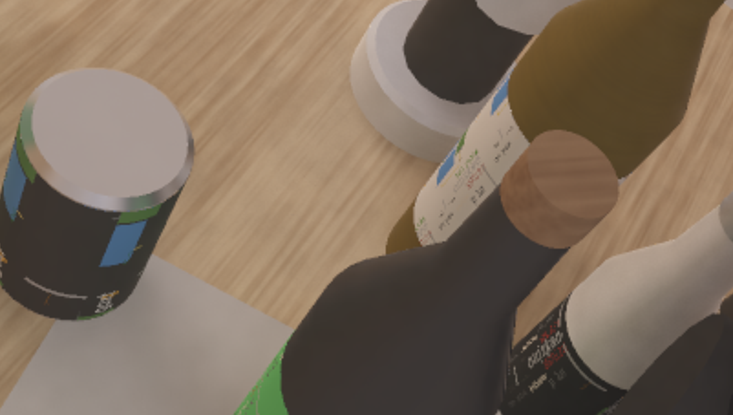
What's the camera's distance to pixel (487, 26)? No need to be exact.

678 mm

Is the camera more than 400 mm away from pixel (198, 170)? True or false?

True

What distance is the bottle at pixel (627, 326) from the camera at? No need to be exact.

536 mm

